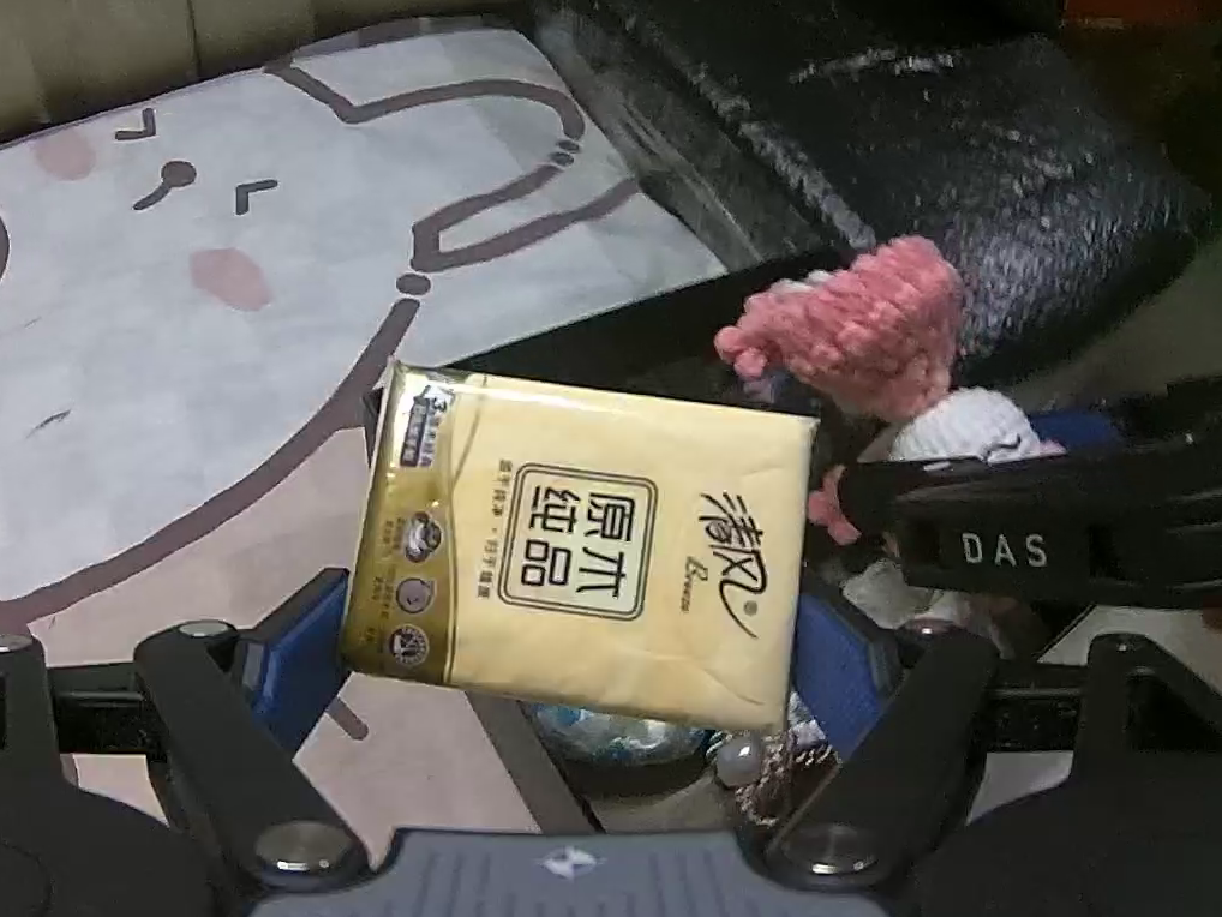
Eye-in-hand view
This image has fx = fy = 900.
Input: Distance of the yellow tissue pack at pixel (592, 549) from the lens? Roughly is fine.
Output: about 13 cm
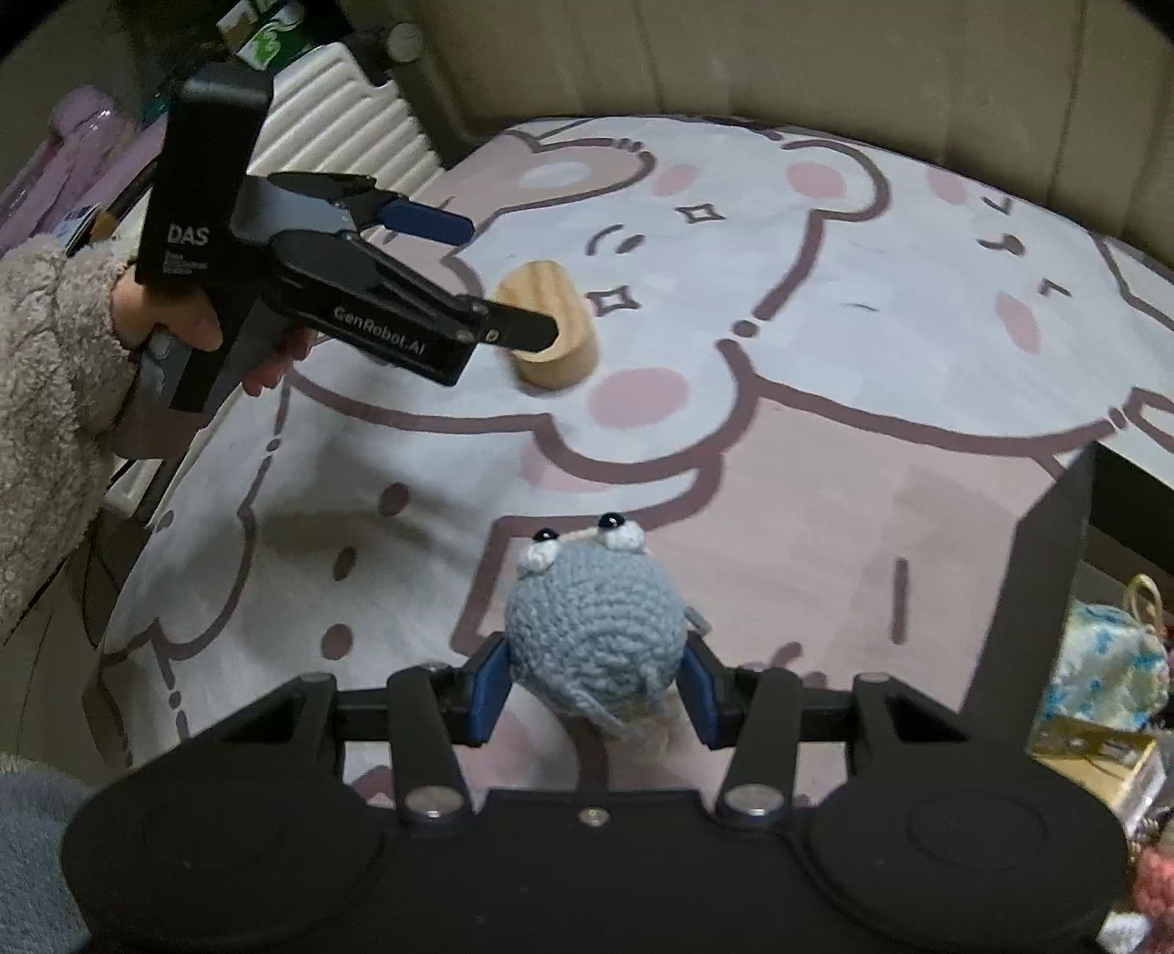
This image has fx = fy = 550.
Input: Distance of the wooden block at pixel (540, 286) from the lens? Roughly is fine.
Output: about 30 cm
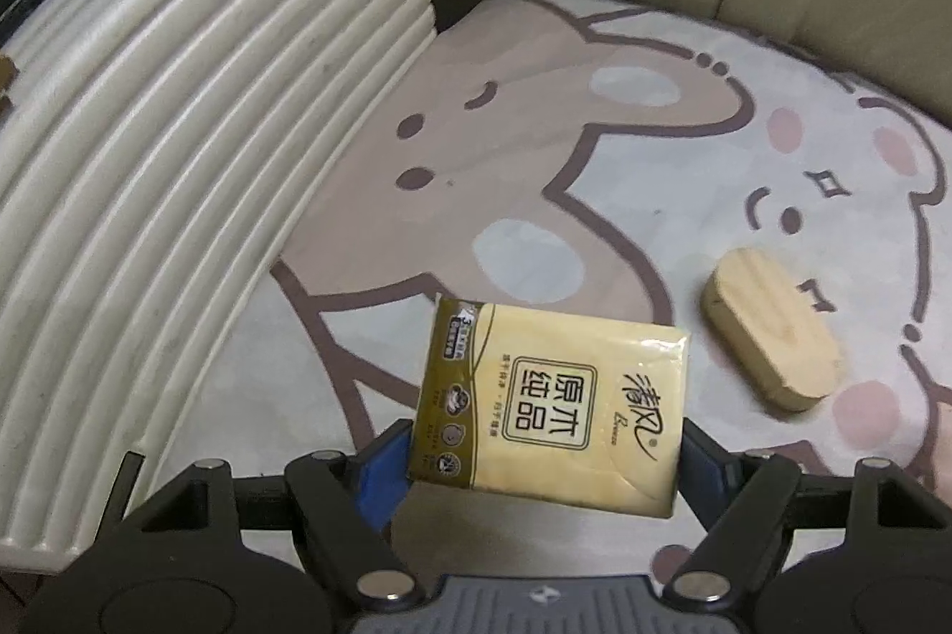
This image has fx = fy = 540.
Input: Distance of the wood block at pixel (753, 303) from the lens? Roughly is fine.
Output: about 26 cm
